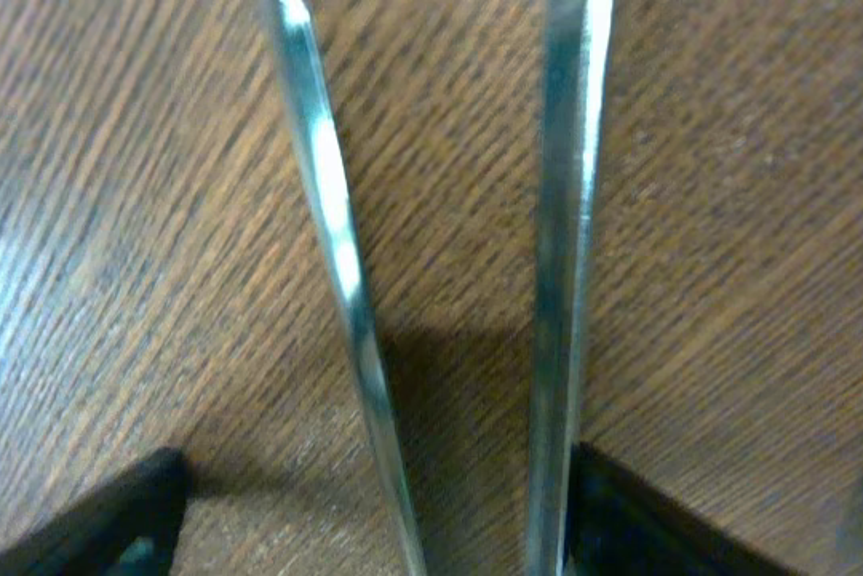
Is the shiny metal spoon at 299,63 less than 130 mm from where the fingers end? yep
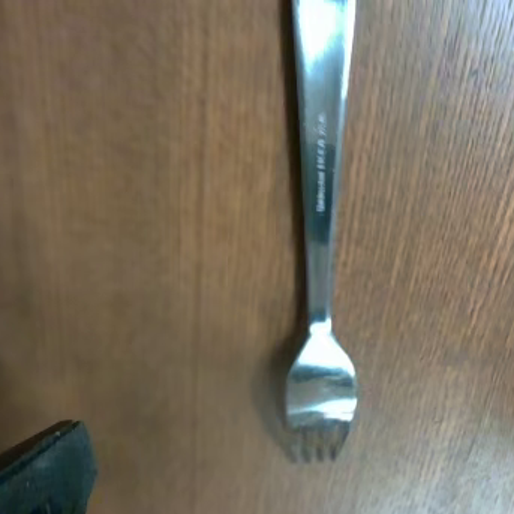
Is the fork less than 40 mm from where the fingers end? nope
